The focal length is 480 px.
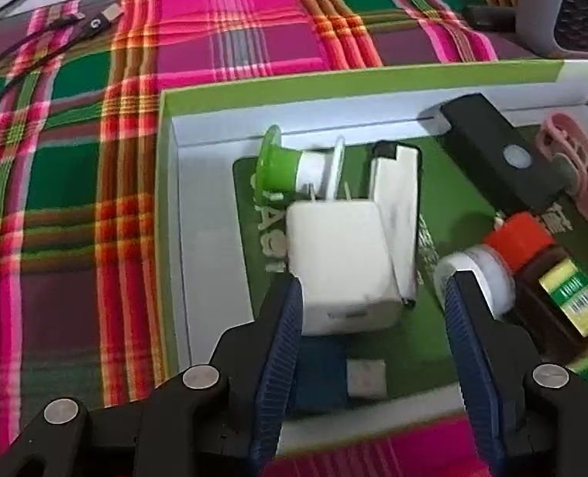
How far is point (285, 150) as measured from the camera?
0.18m

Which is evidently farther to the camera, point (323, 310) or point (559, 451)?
point (323, 310)

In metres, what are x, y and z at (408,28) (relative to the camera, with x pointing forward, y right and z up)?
(0.272, 0.070, 0.131)

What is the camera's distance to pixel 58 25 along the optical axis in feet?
0.92

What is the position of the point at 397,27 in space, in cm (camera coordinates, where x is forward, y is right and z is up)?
(27.4, 6.3, 13.2)

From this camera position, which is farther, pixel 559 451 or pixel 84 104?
pixel 84 104

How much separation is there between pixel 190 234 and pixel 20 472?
13.8cm

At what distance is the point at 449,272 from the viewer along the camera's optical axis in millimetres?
160

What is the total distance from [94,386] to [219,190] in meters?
0.10

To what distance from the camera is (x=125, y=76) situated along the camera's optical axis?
0.816 ft

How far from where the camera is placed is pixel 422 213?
19.9 centimetres

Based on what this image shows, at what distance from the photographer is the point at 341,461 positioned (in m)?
0.15

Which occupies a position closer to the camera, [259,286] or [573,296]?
[573,296]

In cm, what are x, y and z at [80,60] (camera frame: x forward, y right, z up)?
(25.9, -13.5, 10.2)

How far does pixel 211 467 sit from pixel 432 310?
0.398ft

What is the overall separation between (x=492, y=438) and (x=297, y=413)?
94 mm

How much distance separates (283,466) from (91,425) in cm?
8.7

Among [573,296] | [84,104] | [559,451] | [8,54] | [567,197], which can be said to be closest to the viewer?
[559,451]

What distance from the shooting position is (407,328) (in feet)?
0.56

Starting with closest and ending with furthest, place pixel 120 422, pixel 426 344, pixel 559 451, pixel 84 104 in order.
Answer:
pixel 559 451, pixel 120 422, pixel 426 344, pixel 84 104

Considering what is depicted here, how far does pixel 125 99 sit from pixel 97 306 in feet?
0.39

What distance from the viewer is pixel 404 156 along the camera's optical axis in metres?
0.20

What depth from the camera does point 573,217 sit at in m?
0.20
